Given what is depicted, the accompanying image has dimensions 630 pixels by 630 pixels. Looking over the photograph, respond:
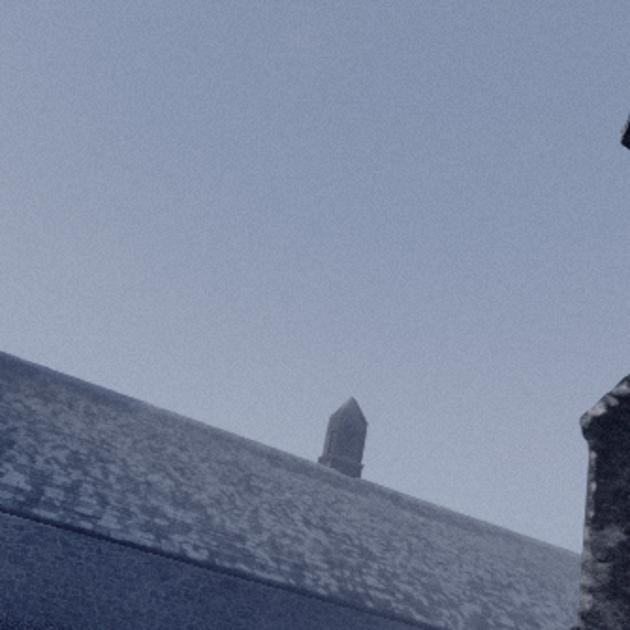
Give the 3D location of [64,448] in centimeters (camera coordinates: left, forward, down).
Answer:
(896, 1993, 478)

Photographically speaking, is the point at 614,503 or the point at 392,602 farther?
the point at 392,602

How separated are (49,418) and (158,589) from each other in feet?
25.3

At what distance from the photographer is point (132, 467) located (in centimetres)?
2106

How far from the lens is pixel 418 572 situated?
25161 millimetres

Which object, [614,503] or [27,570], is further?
[27,570]

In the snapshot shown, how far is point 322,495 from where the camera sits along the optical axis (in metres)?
27.1

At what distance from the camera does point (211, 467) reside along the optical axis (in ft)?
78.9

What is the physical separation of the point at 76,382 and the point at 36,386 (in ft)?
6.98

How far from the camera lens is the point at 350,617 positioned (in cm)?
2071

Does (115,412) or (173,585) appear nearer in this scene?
(173,585)

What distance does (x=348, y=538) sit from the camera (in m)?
24.7

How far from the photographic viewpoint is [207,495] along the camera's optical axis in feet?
72.1

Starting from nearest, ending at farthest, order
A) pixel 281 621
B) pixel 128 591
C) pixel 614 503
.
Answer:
pixel 614 503 → pixel 128 591 → pixel 281 621

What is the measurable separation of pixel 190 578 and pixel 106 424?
745 cm

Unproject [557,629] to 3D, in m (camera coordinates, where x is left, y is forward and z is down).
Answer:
(-10.19, 26.76, 13.67)

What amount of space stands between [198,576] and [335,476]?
39.1 ft

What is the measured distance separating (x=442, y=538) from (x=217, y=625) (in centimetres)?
1442

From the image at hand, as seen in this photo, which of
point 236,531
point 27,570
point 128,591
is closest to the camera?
point 27,570

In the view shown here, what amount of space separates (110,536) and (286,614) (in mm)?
6657

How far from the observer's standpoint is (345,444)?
30.7 metres

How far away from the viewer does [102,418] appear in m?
23.0

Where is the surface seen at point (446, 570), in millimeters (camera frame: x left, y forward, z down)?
(-5522, 26575, 11280)
